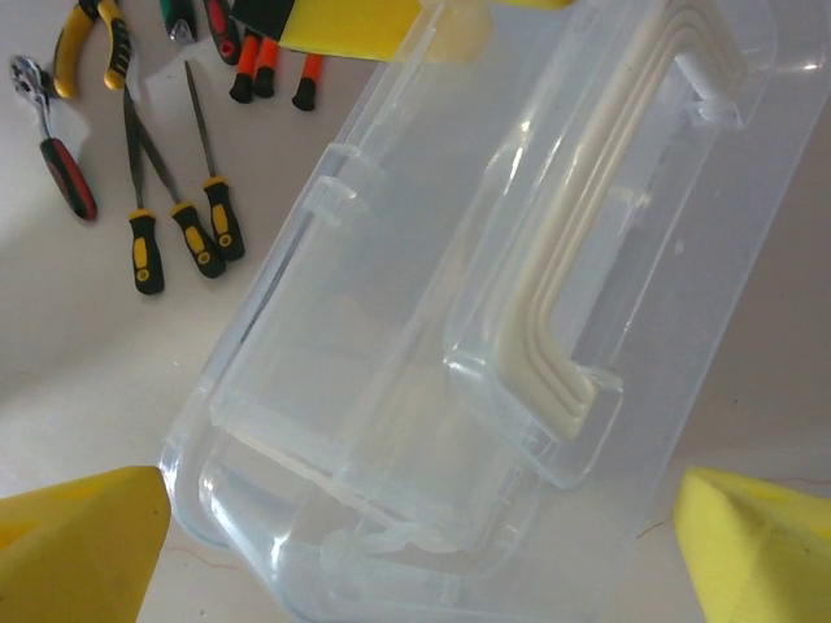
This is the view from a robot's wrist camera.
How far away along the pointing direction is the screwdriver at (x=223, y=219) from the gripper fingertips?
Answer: I'd say 26.3 centimeters.
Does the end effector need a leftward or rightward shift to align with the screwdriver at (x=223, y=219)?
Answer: Left!
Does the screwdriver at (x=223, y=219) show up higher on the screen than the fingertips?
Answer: Yes.
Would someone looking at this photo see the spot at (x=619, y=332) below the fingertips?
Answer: No.
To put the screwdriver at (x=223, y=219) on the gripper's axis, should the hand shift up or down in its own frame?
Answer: It's down in the gripper's frame.
